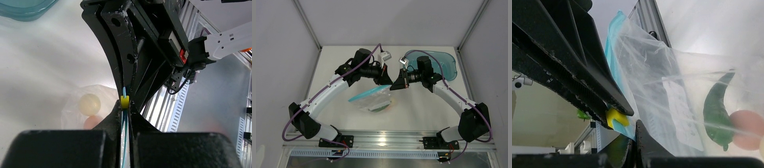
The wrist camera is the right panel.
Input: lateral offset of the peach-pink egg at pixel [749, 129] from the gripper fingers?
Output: The lateral shift required before the jaws line up with the peach-pink egg at pixel [749, 129] is 18.4 cm to the right.
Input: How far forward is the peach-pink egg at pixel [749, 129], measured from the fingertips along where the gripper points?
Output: Ignoring sideways offset, the peach-pink egg at pixel [749, 129] is ahead of the fingertips along the approach axis by 8.8 cm.
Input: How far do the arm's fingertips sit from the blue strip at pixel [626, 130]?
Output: The Euclidean distance from the gripper fingertips to the blue strip at pixel [626, 130] is 3.2 cm.
